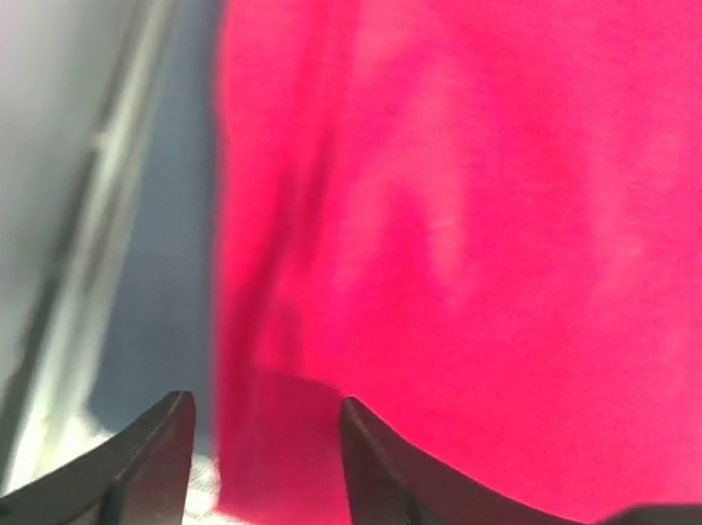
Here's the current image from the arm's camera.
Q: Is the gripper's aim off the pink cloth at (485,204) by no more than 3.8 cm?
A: No.
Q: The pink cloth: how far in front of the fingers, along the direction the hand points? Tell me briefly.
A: Approx. 5.2 cm.
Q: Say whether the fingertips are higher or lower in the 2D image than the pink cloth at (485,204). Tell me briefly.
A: The fingertips are lower in the 2D image.
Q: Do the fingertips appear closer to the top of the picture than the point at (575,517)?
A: Yes.
